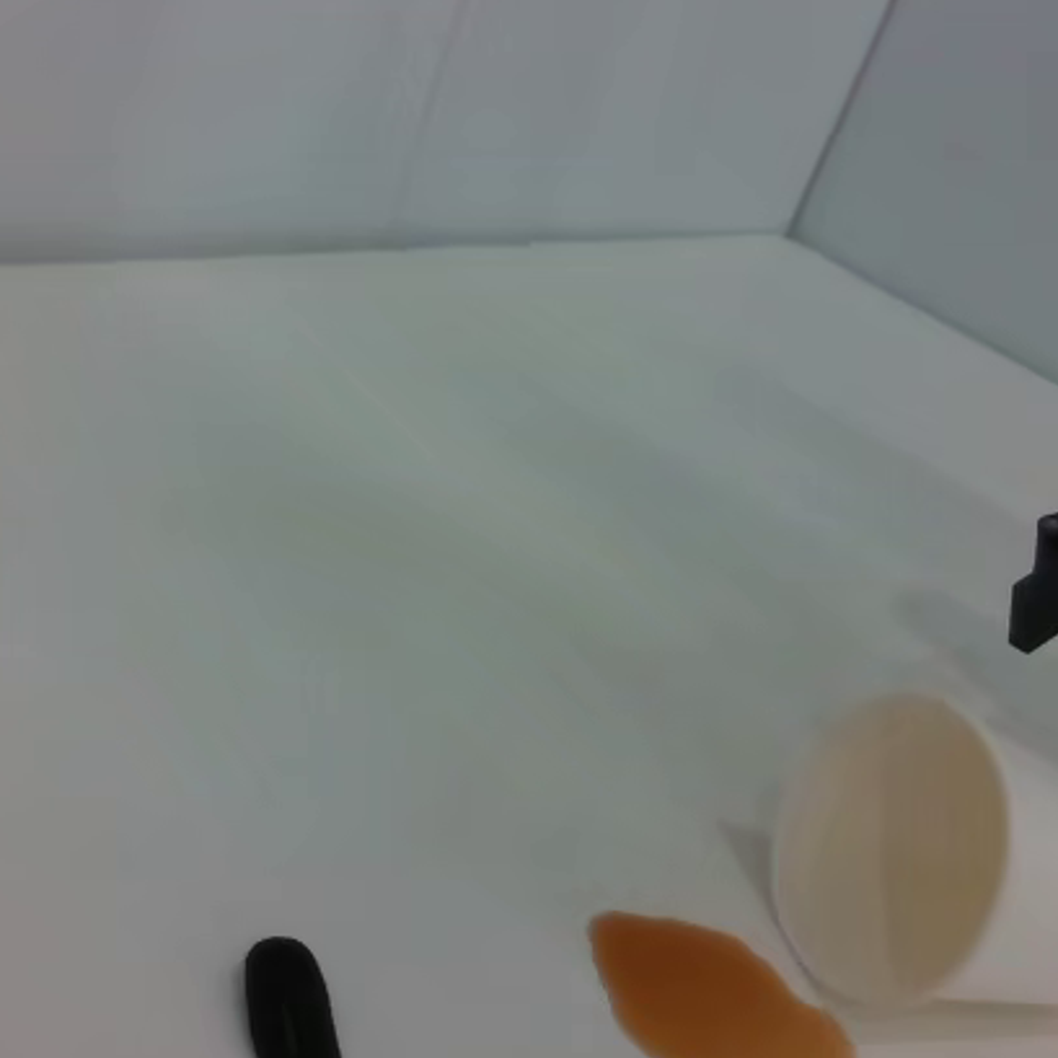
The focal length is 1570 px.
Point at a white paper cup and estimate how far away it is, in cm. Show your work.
Location: (950, 867)
Edges: (991, 998), (995, 729)
Apparent size = √((995 - 991)² + (998 - 729)²) = 269 px
True size ≈ 6.0 cm
Distance from the camera = focal length · true size / apparent size = 1570 · 6.0 / 269 = 35.0 cm
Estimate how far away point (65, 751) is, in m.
0.341
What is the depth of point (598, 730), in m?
0.423
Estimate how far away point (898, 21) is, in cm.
89.3
